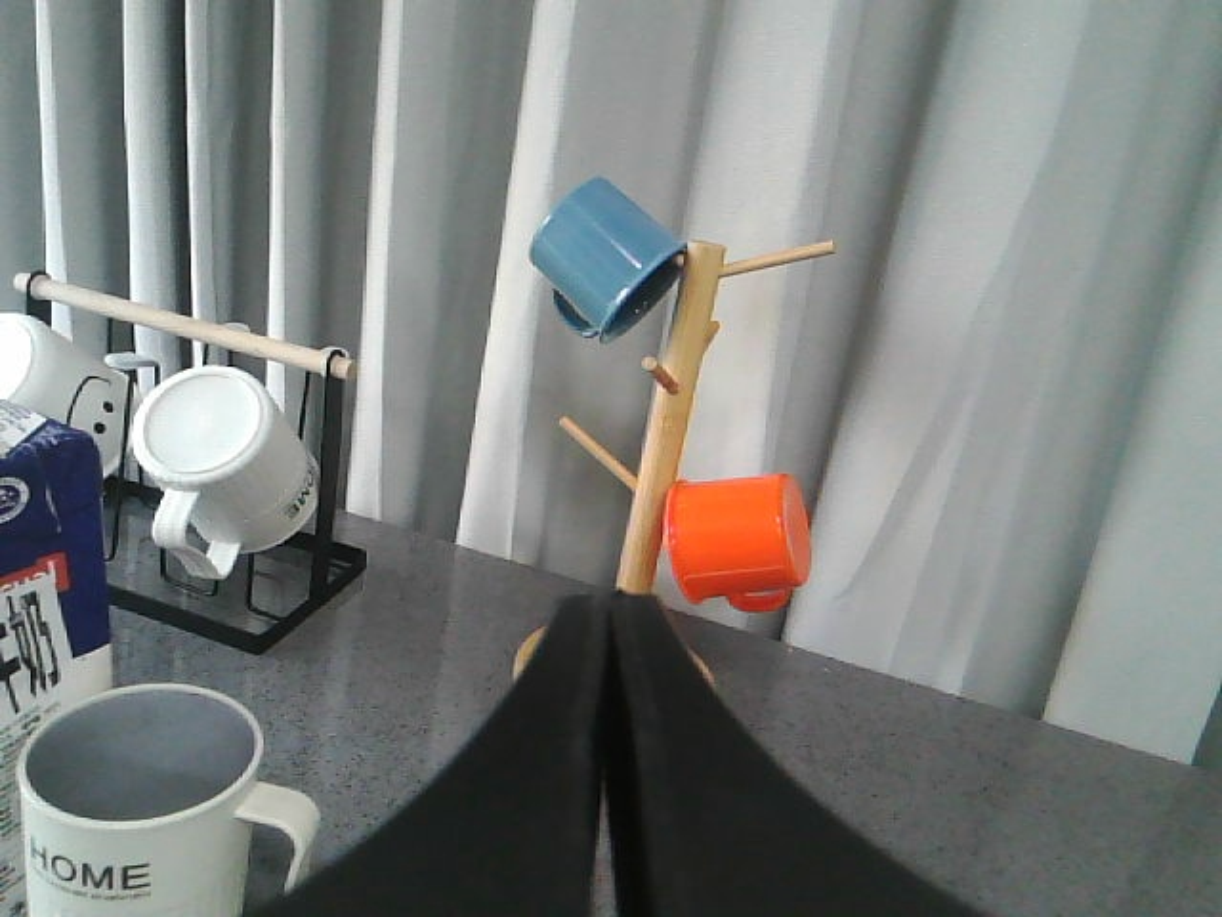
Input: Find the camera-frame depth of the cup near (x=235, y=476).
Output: 519 mm
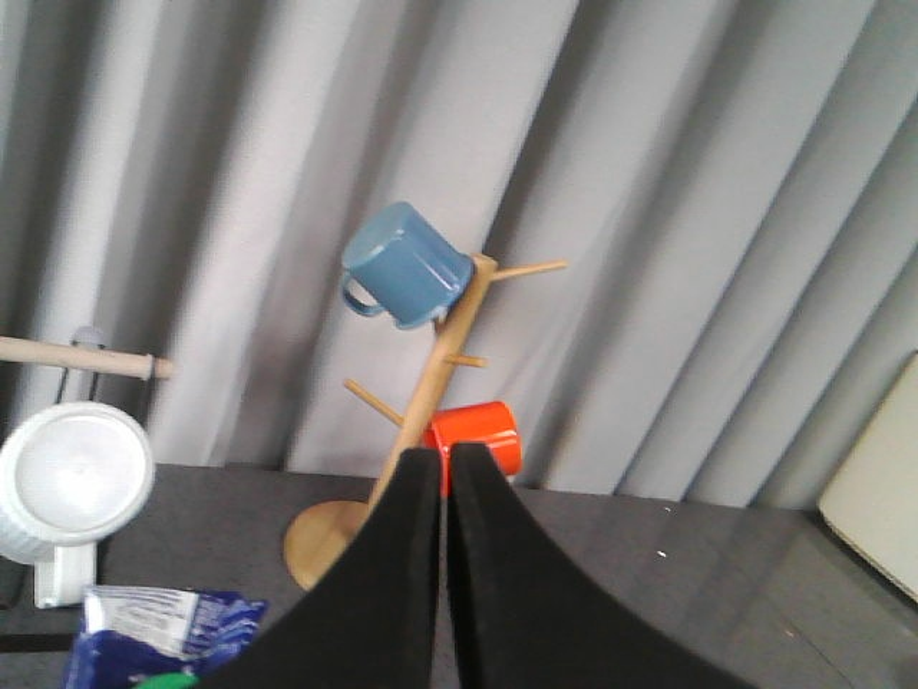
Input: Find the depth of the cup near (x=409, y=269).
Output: 478 mm
